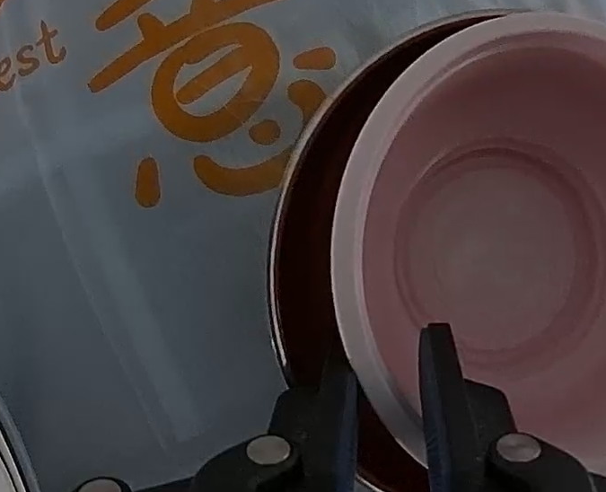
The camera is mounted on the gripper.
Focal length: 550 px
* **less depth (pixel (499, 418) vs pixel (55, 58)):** pixel (499, 418)
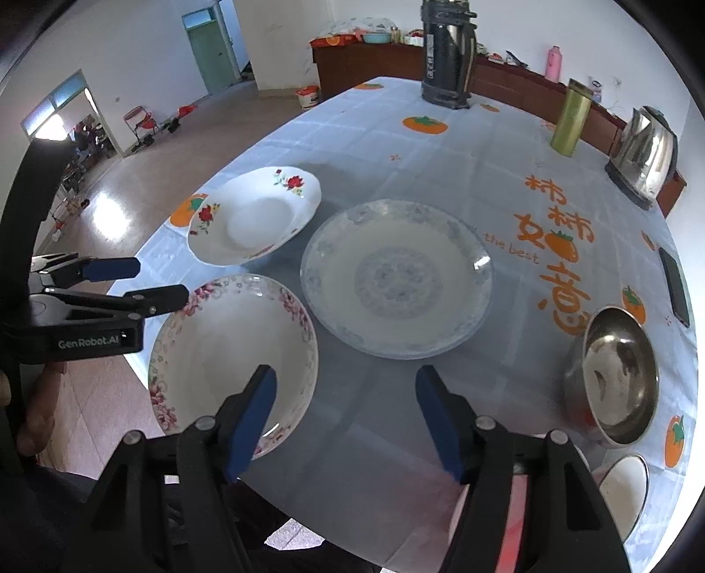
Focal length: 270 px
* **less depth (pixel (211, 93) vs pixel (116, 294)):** pixel (116, 294)
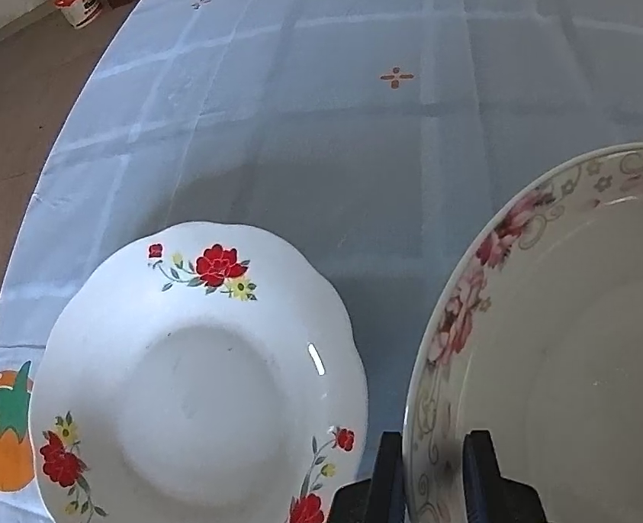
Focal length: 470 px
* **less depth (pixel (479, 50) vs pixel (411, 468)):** pixel (411, 468)
